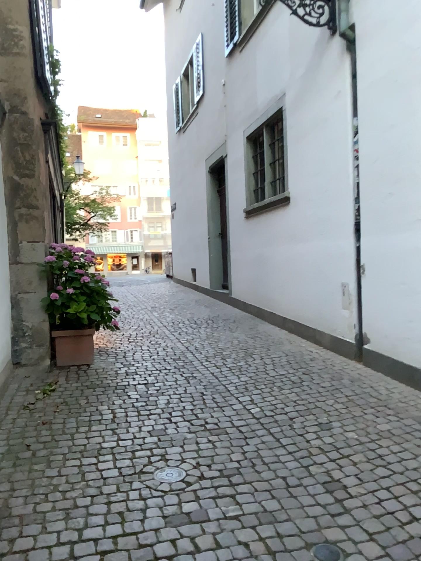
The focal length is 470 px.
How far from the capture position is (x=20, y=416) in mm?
3535

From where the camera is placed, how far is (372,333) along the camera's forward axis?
4.48 meters

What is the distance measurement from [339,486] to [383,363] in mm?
2044

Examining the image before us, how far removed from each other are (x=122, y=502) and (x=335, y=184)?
12.0 ft

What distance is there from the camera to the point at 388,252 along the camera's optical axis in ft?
14.0

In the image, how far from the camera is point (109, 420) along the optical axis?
3.45 m

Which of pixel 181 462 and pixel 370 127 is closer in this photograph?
pixel 181 462

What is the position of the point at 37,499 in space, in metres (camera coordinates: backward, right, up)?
(-2.41, -0.89, -1.17)

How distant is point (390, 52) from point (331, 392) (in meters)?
2.93

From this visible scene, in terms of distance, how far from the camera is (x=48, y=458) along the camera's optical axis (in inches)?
113

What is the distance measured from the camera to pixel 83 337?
481 centimetres

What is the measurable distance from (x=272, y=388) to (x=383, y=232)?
175 cm

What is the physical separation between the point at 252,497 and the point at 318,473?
463 mm

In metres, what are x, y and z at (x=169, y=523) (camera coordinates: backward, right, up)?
(-2.20, -0.19, -1.18)

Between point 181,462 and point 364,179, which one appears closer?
point 181,462

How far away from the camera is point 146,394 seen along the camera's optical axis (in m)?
4.03

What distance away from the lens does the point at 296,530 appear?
7.11 ft

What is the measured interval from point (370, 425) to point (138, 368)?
2.44 m

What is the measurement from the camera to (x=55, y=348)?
4867mm

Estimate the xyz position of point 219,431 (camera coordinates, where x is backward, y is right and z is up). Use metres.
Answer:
(-3.28, 0.07, -1.11)
